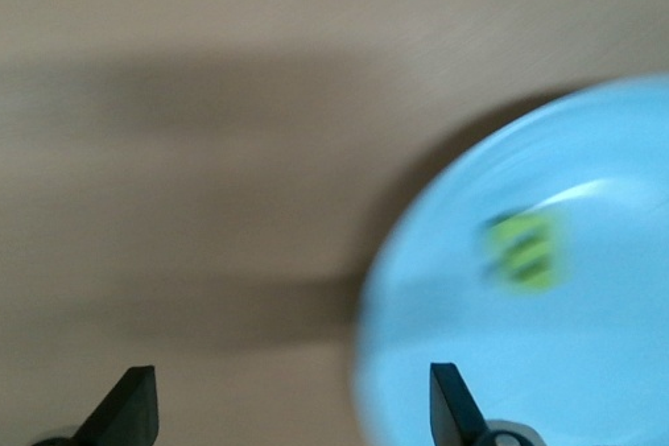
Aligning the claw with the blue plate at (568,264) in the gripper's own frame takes 106 millimeters to the right and 26 millimeters up.
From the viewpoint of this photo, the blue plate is 200 millimeters away.
